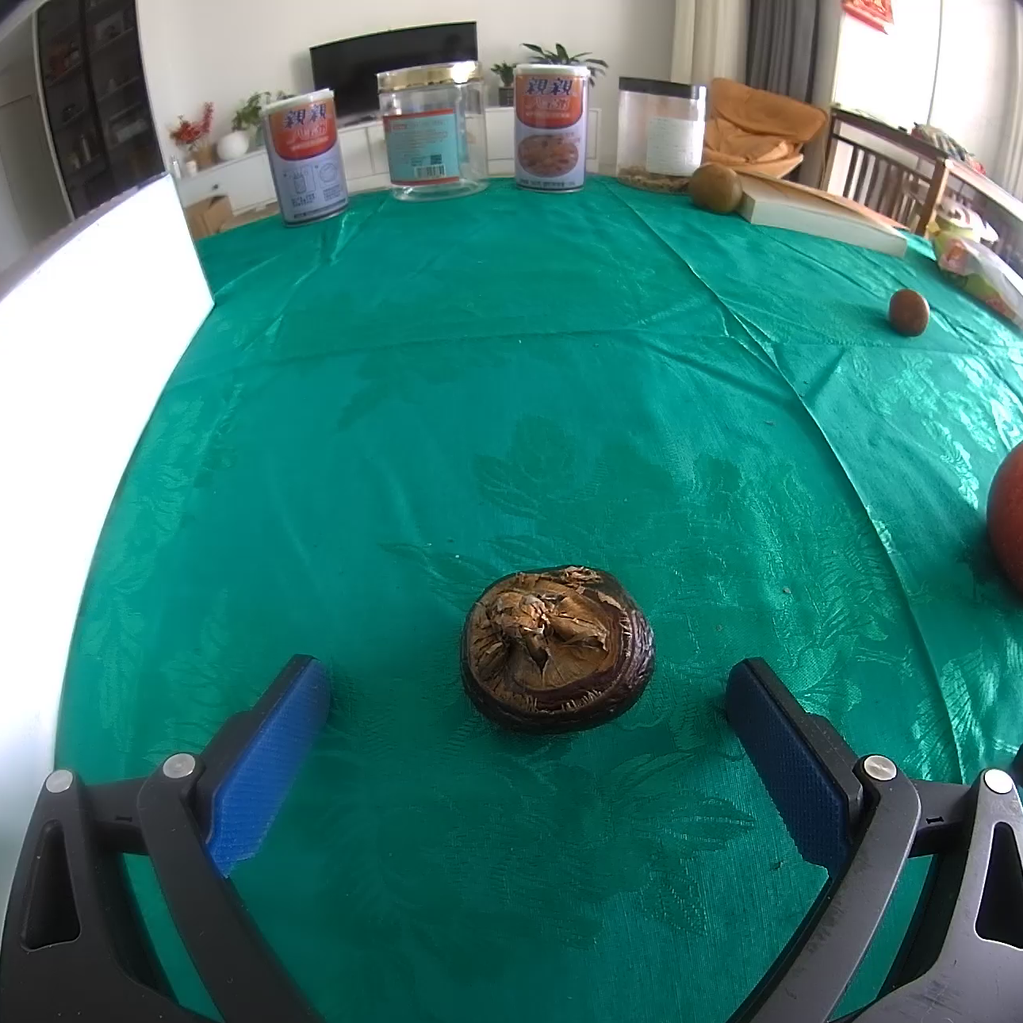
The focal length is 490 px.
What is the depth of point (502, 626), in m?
0.09
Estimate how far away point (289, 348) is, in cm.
20.4
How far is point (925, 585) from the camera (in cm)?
12.3
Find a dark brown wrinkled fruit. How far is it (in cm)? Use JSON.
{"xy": [557, 649], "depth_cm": 9.2}
